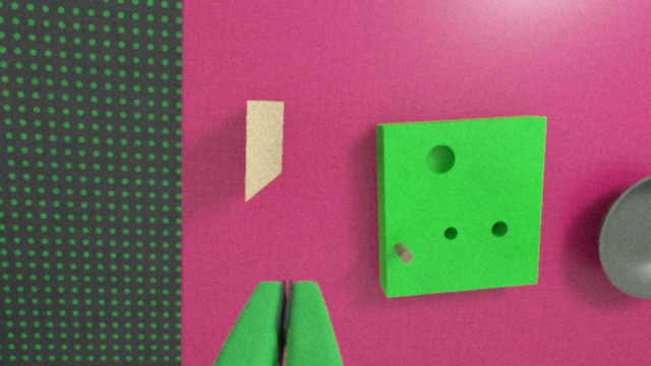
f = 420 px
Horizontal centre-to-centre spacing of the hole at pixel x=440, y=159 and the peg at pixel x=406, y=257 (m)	0.081 m
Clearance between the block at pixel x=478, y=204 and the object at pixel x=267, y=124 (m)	0.079 m
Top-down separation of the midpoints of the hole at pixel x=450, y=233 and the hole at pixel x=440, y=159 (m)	0.064 m
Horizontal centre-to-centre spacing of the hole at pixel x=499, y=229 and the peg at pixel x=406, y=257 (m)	0.088 m
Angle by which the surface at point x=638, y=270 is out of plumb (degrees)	54 degrees
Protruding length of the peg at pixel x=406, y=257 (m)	0.022 m
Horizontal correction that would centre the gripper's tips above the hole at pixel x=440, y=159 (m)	0.125 m
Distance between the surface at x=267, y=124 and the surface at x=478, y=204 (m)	0.188 m
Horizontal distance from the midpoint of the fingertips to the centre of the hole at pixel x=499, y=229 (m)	0.189 m
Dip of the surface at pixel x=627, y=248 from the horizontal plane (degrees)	0 degrees
